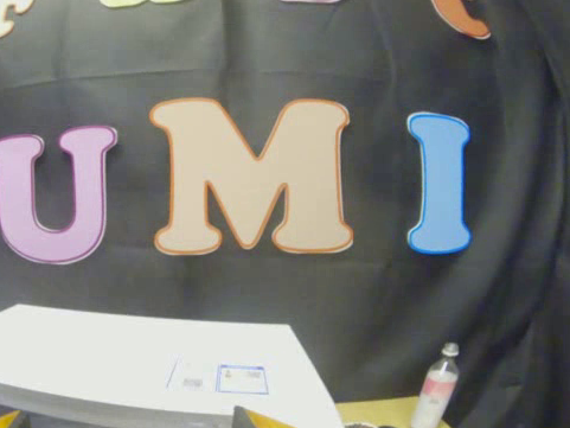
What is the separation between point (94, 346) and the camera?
0.357 m

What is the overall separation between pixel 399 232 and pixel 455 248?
14.7 cm

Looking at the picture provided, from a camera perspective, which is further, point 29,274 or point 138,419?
point 29,274

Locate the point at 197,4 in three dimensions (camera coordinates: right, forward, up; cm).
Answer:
(-13.7, 73.0, 53.9)

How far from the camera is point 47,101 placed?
0.675 meters

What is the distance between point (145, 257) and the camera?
679 mm

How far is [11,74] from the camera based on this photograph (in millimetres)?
673

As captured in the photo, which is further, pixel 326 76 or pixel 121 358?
pixel 326 76

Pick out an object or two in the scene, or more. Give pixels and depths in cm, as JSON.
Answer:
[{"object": "microwave", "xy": [127, 356], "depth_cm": 34.7}]

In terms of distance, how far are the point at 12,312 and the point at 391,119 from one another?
2.642 ft

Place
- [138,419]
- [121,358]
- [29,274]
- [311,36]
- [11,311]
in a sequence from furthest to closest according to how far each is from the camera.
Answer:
[311,36], [29,274], [11,311], [121,358], [138,419]

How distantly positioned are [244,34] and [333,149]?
32.6 cm

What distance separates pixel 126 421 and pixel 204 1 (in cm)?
88.2

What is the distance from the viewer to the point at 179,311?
687 millimetres

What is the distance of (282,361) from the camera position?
15.70 inches

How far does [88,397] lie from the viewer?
238 millimetres

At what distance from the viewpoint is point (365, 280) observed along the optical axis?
743 millimetres

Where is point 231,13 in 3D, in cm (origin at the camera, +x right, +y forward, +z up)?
(-6.6, 73.5, 49.8)
